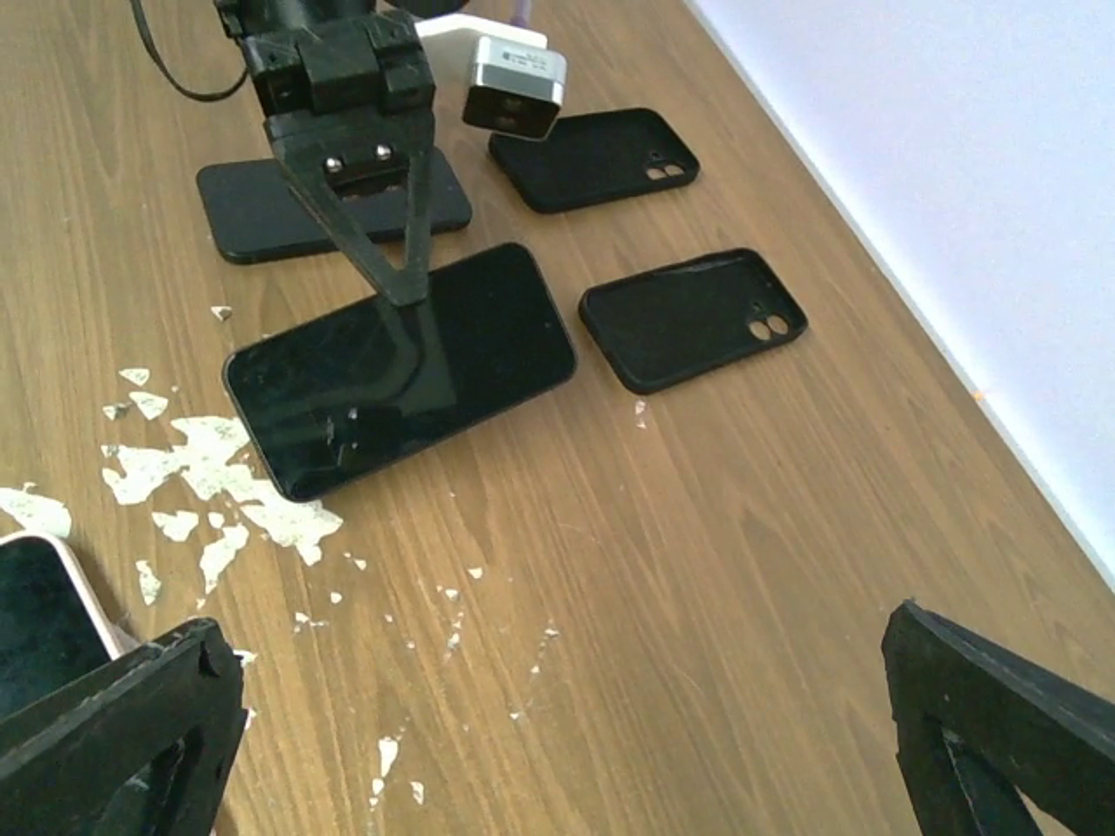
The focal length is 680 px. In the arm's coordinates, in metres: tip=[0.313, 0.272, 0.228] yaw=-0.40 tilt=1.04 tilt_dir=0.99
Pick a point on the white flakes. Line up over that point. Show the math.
White flakes: at (192, 462)
Spot straight below the gripper: (407, 776)
Error right in the image ≈ -0.109 m
Error up in the image ≈ 0.125 m
Image right, in the arm's axes = (cos(yaw), sin(yaw)) = (cos(-0.40), sin(-0.40)) = (0.921, -0.389)
Image up, in the arm's axes = (-sin(yaw), cos(yaw)) = (0.389, 0.921)
Move = error right * image right + error up * image up = -0.109 * (0.921, -0.389) + 0.125 * (0.389, 0.921) = (-0.052, 0.158) m
New position = tip + move = (0.313, 0.272) + (-0.052, 0.158) = (0.261, 0.430) m
Length of the move = sqrt((-0.052)^2 + 0.158^2) = 0.166 m
Already lined up (within 0.02 m)? 0.166 >= 0.02, so no
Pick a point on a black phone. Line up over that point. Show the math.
Black phone: at (403, 370)
Spot straight below the gripper: (407, 776)
Error right in the image ≈ -0.024 m
Error up in the image ≈ 0.157 m
Image right, in the arm's axes = (cos(yaw), sin(yaw)) = (cos(-0.40), sin(-0.40)) = (0.921, -0.389)
Image up, in the arm's axes = (-sin(yaw), cos(yaw)) = (0.389, 0.921)
Move = error right * image right + error up * image up = -0.024 * (0.921, -0.389) + 0.157 * (0.389, 0.921) = (0.039, 0.154) m
New position = tip + move = (0.313, 0.272) + (0.039, 0.154) = (0.352, 0.426) m
Length of the move = sqrt(0.039^2 + 0.154^2) = 0.159 m
Already lined up (within 0.02 m)? 0.159 >= 0.02, so no
